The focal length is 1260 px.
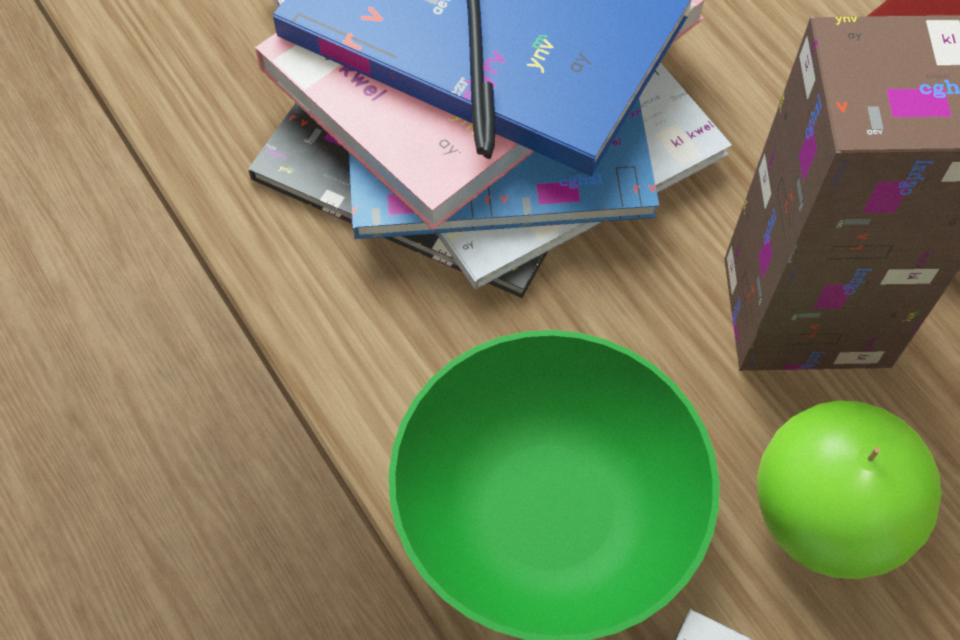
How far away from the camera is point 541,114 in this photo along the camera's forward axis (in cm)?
61.9

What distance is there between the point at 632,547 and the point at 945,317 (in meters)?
0.21

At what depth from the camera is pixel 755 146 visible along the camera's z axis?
27.30 inches

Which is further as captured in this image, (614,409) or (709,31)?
(709,31)

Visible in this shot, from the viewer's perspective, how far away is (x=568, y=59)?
2.085ft

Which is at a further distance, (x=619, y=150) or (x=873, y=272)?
(x=619, y=150)

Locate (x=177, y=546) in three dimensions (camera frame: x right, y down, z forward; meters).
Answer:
(-0.372, 0.278, 1.554)

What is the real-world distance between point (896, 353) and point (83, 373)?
127.3cm

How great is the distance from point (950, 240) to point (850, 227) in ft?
0.15

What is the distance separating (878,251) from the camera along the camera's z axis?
0.53 m

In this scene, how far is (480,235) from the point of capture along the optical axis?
2.105 feet

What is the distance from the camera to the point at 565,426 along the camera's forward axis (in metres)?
0.61

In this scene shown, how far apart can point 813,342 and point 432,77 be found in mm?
227

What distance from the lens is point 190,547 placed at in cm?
155.3

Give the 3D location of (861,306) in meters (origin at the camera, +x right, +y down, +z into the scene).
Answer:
(0.172, -0.006, 0.572)

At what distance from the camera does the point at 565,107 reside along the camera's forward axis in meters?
0.62

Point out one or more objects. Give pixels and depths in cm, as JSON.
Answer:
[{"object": "book", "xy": [529, 59], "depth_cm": 63.5}, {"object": "box", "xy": [852, 198], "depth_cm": 49.2}]

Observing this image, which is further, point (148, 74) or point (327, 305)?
point (148, 74)
